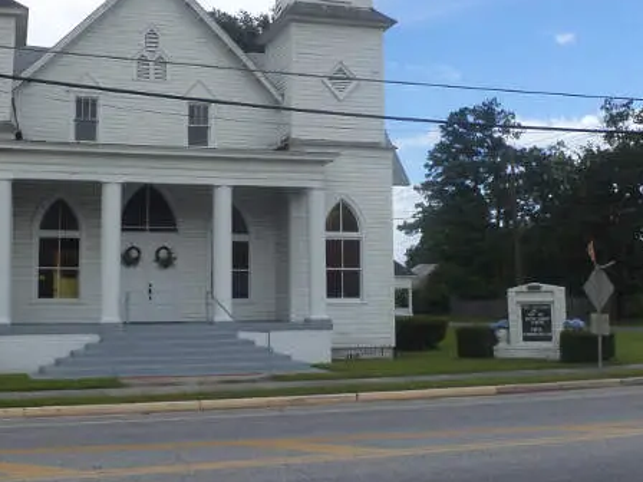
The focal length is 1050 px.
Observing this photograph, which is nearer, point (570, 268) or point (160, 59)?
point (160, 59)

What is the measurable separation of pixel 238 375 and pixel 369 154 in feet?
27.2

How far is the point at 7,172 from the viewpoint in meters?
23.4

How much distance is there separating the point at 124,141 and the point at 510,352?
11819mm

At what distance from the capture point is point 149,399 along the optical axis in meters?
17.5

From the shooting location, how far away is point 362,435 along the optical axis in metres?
12.6

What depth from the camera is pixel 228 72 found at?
2725 cm

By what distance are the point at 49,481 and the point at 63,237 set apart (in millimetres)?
17419

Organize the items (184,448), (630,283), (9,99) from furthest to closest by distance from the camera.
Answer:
(630,283)
(9,99)
(184,448)

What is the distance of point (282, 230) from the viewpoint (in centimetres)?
2788

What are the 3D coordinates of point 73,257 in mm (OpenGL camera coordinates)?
(-6190, -414, -25946)

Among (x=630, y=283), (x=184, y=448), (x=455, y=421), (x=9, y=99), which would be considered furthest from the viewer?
(x=630, y=283)

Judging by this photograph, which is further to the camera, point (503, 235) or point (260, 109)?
point (503, 235)

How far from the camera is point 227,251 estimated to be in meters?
25.0

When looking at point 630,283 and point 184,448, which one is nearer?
point 184,448

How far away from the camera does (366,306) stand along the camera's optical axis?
91.0ft

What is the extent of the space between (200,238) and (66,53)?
19.0ft

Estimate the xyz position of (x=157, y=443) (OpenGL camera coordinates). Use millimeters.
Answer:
(-1857, -2289, -11854)

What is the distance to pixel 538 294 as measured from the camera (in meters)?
28.9

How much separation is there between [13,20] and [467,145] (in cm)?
5813

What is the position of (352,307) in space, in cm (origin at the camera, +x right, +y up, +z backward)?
(80, -174, -2760)

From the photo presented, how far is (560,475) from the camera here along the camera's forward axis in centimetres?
943

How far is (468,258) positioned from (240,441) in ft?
220
